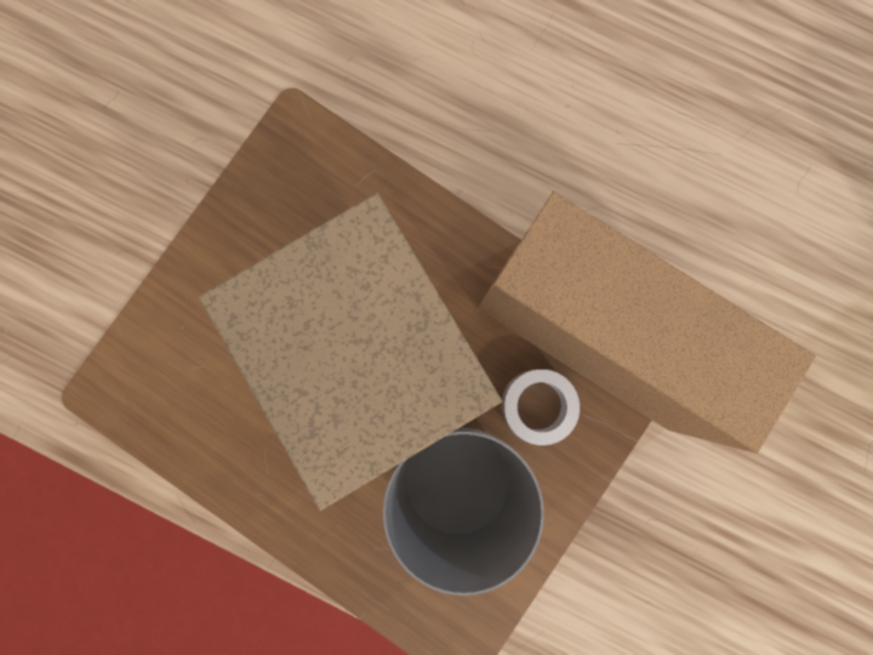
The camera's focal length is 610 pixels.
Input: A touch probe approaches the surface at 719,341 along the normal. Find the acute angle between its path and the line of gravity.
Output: about 0 degrees
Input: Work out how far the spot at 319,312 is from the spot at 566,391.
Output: about 21.4 cm
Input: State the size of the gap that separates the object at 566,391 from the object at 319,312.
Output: about 2.1 cm
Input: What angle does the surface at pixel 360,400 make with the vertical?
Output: about 90 degrees
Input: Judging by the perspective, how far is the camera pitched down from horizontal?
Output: about 86 degrees
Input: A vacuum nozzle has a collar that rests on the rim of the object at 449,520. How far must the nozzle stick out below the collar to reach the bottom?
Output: about 8.7 cm
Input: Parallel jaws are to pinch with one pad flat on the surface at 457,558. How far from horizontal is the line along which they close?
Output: about 5 degrees
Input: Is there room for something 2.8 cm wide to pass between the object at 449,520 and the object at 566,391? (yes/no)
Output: no
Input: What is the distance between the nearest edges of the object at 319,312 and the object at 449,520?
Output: about 0.6 cm
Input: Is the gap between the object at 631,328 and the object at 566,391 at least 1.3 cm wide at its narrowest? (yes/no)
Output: no
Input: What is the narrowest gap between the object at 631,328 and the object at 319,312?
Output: about 3.0 cm
